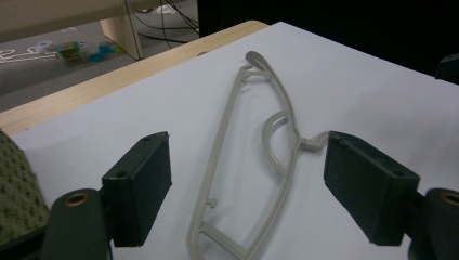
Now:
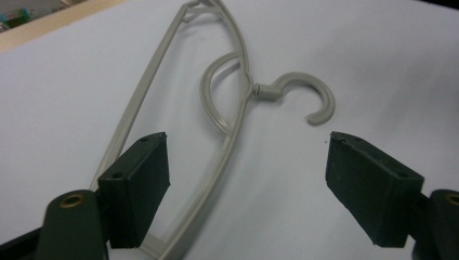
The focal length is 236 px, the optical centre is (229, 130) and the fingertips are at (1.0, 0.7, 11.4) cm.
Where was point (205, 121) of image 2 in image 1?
[264, 163]
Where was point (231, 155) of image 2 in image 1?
[288, 191]
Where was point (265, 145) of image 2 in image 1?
[311, 187]
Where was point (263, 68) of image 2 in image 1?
[305, 125]
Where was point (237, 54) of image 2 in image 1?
[287, 112]
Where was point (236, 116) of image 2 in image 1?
[289, 161]
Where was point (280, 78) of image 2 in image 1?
[321, 134]
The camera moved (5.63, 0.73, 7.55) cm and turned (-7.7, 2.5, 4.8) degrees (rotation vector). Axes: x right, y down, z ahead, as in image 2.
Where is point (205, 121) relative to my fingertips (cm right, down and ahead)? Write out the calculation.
Match in image 1: (264, 163)
Lens distortion: small
With the camera's turn undone = (264, 163) rotated by (7.7, -2.5, -4.8) degrees = (255, 128)
Disparity in x = 255 - 205 = 50 px
Pixels from centre = 255 - 229 = 26 px
Depth = (focal length * move right - pixels from centre * move ahead) / disparity = (236 * 5.63 - 26 * 7.55) / 50 = (1328.68 - 196.3) / 50 = 1132.38 / 50 = 22.6 cm
Right of the camera = (x - centre x) * depth / focal length = (205 - 229) * 22.6 / 236 = -2.3 cm
Down from the camera = (y - centre y) * depth / focal length = (121 - 130) * 22.6 / 236 = -0.9 cm
From the fingertips = (right, down, depth) - fingertips = (-2.3, -0.9, 22.6) - (1.0, 0.7, 11.4) = (-3.3, -1.6, 11.2) cm
Would closing now pinch that exact spot? no
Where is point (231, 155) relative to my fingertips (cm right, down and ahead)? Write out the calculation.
Match in image 1: (288, 191)
Lens distortion: small
With the camera's turn undone = (288, 191) rotated by (7.7, -2.5, -4.8) degrees = (279, 153)
Disparity in x = 279 - 231 = 48 px
Pixels from centre = 279 - 229 = 50 px
Depth = (focal length * move right - pixels from centre * move ahead) / disparity = (236 * 5.63 - 50 * 7.55) / 48 = (1328.68 - 377.5) / 48 = 951.18 / 48 = 19.8 cm
Right of the camera = (x - centre x) * depth / focal length = (231 - 229) * 19.8 / 236 = 0.2 cm
Down from the camera = (y - centre y) * depth / focal length = (155 - 130) * 19.8 / 236 = 2.1 cm
From the fingertips = (right, down, depth) - fingertips = (0.2, 2.1, 19.8) - (1.0, 0.7, 11.4) = (-0.8, 1.4, 8.4) cm
Would closing now pinch that exact spot? no
